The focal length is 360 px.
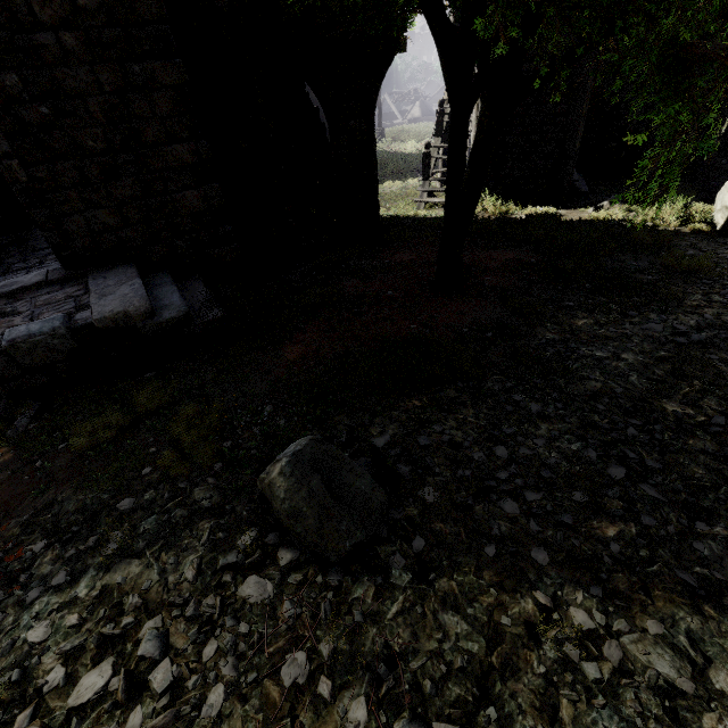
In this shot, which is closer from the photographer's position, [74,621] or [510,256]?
[74,621]

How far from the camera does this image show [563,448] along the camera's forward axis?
394cm

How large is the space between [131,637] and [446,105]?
19284mm

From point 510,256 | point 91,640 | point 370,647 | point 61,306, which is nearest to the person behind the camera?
point 370,647

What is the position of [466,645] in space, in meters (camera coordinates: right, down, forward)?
(0.72, 1.98, 2.56)

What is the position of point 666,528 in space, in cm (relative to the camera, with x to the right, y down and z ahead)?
(260, 141, 313)

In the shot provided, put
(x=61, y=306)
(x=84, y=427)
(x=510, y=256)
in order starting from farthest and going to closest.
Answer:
(x=510, y=256)
(x=61, y=306)
(x=84, y=427)

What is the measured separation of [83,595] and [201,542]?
3.25 feet

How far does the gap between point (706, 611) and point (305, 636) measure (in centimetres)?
290

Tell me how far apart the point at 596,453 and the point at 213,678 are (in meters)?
3.91

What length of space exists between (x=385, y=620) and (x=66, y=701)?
7.41 ft

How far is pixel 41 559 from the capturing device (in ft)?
11.3

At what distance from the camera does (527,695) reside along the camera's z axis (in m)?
2.31

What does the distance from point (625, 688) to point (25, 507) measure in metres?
5.63

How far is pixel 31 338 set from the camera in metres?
5.34

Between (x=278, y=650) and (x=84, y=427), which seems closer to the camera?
(x=278, y=650)

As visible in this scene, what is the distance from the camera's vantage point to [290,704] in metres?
2.38

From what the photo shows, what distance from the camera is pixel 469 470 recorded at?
3.79 meters

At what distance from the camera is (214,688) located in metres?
2.48

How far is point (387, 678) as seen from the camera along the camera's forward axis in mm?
2416

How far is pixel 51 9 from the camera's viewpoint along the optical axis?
5434 mm

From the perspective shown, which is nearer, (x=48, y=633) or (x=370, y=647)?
(x=370, y=647)

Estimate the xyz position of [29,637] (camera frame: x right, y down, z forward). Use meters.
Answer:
(-2.62, 2.14, 2.85)
